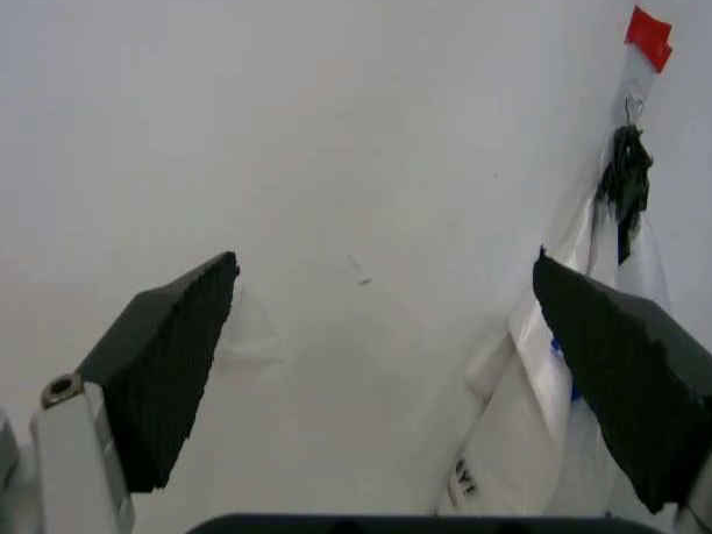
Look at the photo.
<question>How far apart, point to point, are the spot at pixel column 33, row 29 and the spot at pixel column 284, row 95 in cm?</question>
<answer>18.0 centimeters</answer>
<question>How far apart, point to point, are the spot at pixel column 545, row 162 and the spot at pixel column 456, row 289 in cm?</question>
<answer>13.4 centimeters</answer>
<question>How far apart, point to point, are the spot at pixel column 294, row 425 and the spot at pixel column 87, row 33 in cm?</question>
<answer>31.4 centimeters</answer>
